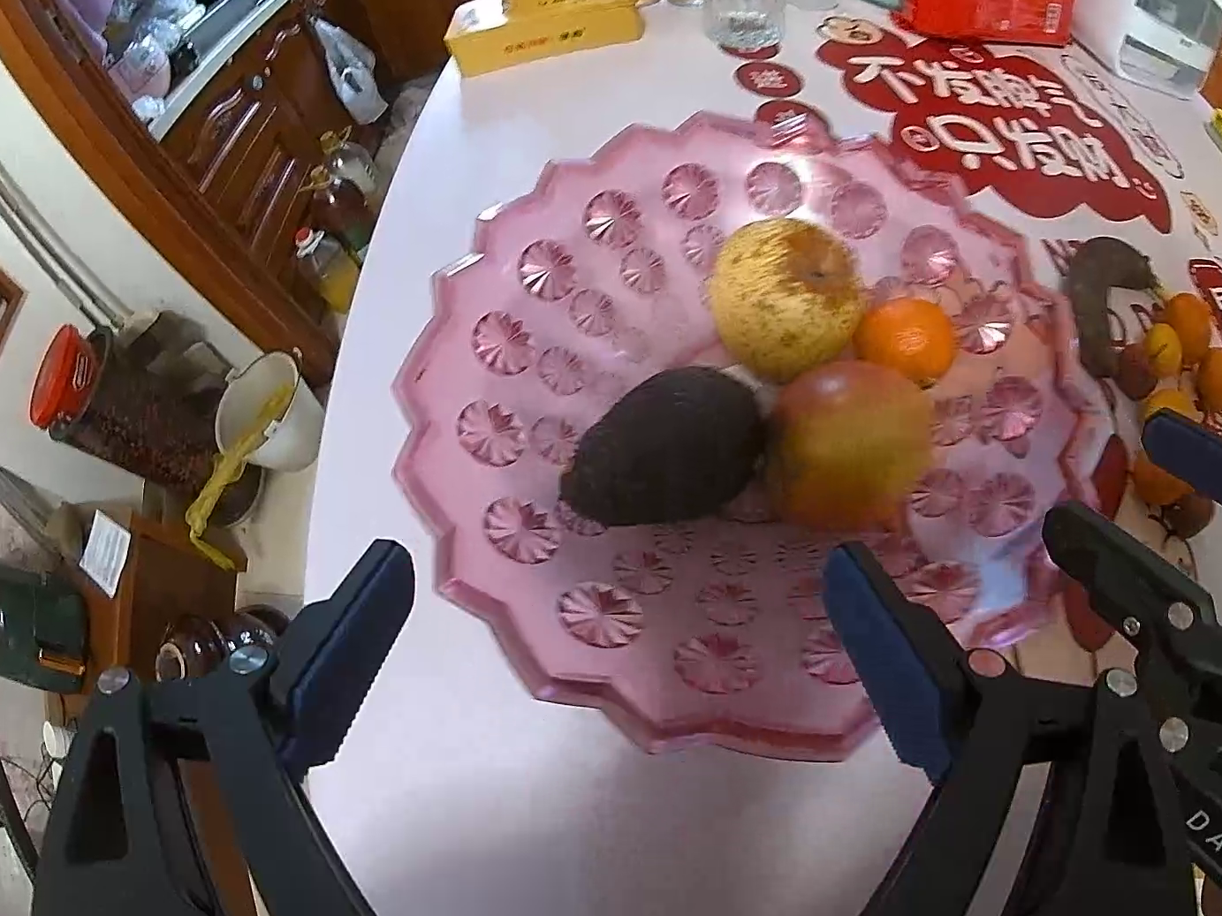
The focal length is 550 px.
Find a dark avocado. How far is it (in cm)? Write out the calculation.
Location: (676, 448)
Endpoints: (599, 521), (744, 385)
Apparent size = √((744 − 599)² + (521 − 385)²) = 199 px
Physical size ≈ 7.3 cm
Depth = focal length × physical size / apparent size = 550 × 7.3 / 199 = 20.2 cm
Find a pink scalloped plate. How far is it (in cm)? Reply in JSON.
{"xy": [695, 632], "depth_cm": 17.4}
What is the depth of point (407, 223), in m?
0.353
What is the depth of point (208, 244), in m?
0.819
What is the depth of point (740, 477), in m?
0.194
